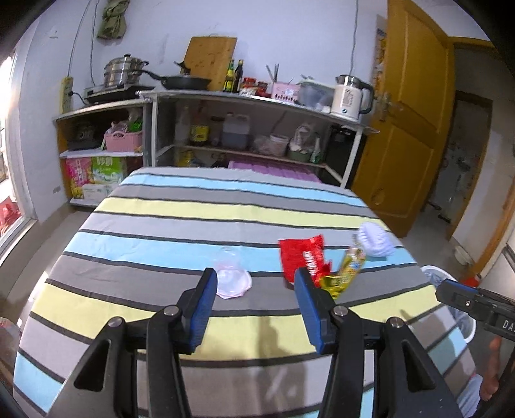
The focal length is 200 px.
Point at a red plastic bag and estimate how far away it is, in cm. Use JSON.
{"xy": [297, 253], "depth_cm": 26.2}
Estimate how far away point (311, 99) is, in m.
0.924
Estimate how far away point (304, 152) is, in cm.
114.3
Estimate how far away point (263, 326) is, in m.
0.166
